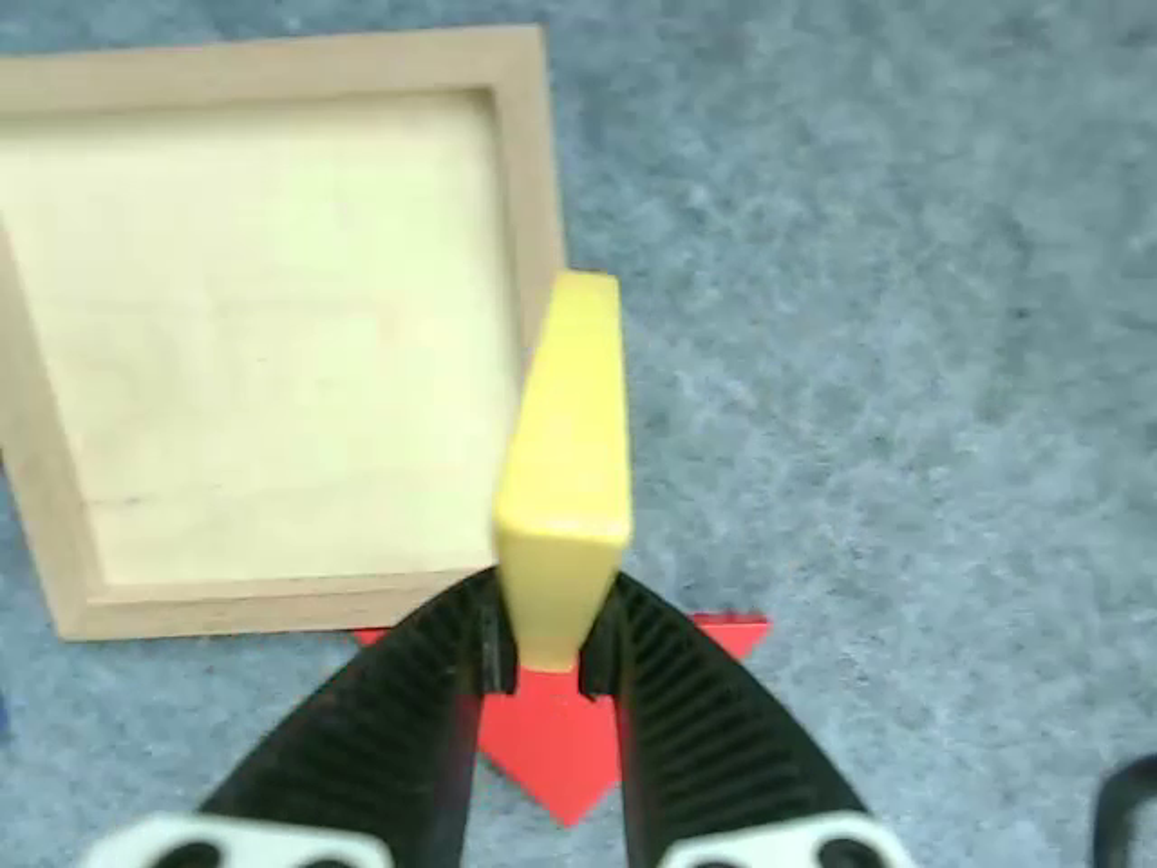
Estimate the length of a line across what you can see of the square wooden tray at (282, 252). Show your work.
Actual span ≈ 12.3 cm
Opposite edges: (266, 42), (295, 627)
Span in the image = √((295 - 266)² + (627 - 42)²) = 586 px
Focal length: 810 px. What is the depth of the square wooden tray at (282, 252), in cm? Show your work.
Distance from the camera = focal length · actual span / span in the image = 810 · 12.3 / 586 = 17.0 cm
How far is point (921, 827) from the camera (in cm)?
21.5
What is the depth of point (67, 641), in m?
0.194
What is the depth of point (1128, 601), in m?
0.195
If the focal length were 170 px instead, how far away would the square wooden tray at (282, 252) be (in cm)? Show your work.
Distance from the camera = focal length · actual span / span in the image = 170 · 12.3 / 586 = 3.6 cm
